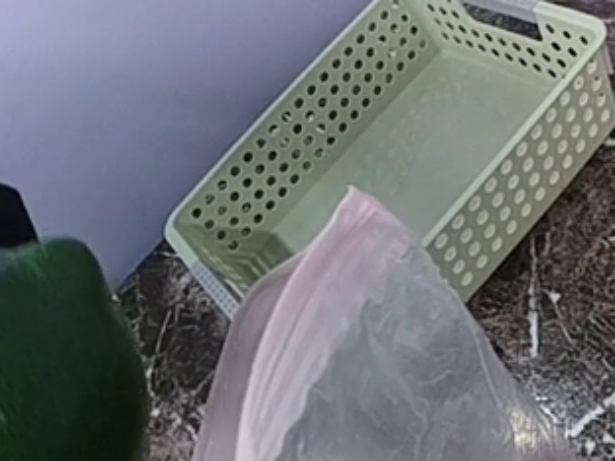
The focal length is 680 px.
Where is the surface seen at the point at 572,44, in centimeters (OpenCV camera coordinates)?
(17.7, -12.6, 42.0)

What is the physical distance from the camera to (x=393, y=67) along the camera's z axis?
562 millimetres

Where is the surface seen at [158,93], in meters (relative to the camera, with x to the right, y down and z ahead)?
(-0.142, -0.134, 0.636)

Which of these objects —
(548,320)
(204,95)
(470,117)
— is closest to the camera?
(548,320)

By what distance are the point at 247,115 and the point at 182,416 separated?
0.33m

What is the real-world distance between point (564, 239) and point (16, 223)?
347 mm

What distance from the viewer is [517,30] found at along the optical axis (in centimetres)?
49.5

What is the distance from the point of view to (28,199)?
61.1 centimetres

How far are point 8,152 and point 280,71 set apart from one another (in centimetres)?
28.6

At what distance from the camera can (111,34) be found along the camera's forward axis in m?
0.59

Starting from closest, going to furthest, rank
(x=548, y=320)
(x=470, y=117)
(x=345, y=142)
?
(x=548, y=320) → (x=470, y=117) → (x=345, y=142)

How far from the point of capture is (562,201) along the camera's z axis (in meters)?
0.43

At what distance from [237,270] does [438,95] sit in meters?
0.22

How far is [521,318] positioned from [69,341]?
1.127 ft

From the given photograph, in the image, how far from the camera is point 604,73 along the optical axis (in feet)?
1.31

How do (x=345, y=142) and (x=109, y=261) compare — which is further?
(x=109, y=261)

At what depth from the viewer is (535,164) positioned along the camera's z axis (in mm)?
398

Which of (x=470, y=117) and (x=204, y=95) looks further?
(x=204, y=95)

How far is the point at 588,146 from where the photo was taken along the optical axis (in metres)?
0.43

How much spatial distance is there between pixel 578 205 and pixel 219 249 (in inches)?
10.91

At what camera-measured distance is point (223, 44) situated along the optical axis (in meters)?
0.65

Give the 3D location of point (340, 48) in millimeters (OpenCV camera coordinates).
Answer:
(27, -146, 530)
